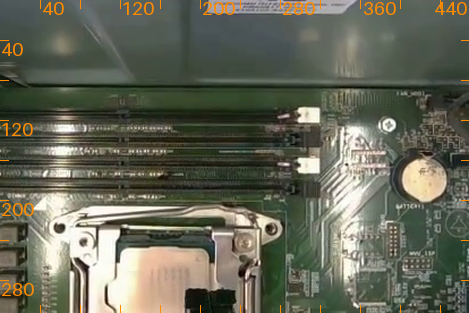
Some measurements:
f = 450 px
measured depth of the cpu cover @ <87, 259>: 19.8 cm
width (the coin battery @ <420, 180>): 2.4 cm
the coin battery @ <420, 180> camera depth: 19.4 cm
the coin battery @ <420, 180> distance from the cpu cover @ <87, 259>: 15.0 cm
